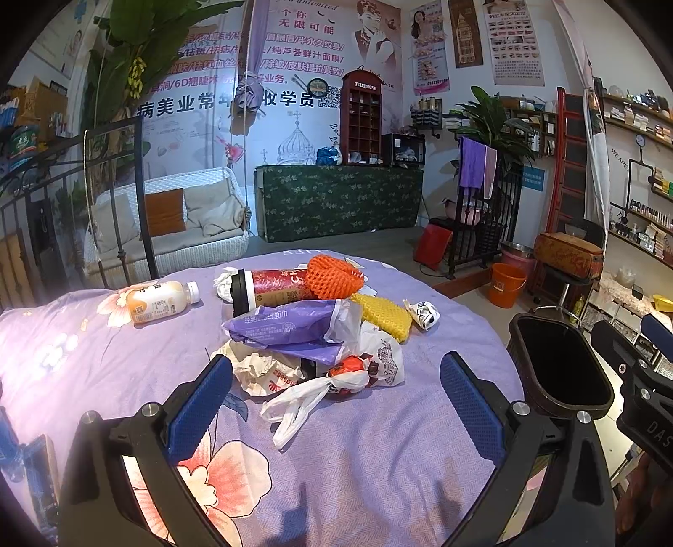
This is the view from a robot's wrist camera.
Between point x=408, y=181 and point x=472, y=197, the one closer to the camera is point x=472, y=197.
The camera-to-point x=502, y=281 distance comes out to 1.57 m.
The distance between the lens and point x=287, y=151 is 2.52 m.
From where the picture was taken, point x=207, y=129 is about 2.03 m away.
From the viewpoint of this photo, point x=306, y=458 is 0.18 m away.
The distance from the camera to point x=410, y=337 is 0.34 m.
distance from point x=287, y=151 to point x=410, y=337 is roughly 2.73 m
